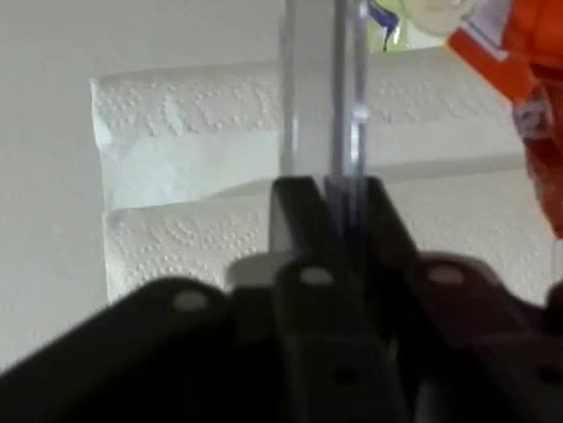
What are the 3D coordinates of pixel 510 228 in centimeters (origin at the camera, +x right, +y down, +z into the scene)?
(10.3, 0.7, 43.1)

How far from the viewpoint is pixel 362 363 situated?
104mm

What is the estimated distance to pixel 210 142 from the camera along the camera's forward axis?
352mm

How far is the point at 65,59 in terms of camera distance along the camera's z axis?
3.286 ft

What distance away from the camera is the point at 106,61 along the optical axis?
3.311 feet

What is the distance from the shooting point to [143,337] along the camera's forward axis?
0.112 metres

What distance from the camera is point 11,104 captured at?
0.969 meters

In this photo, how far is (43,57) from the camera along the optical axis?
999 mm

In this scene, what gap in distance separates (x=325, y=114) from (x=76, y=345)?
70 millimetres

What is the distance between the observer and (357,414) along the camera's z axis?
0.095 meters

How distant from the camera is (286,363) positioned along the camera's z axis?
0.103m

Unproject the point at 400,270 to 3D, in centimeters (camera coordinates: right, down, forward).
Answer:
(1.7, 0.9, 13.9)

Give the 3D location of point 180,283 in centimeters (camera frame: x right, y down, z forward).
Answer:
(-1.4, 1.0, 12.5)

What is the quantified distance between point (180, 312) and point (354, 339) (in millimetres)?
24
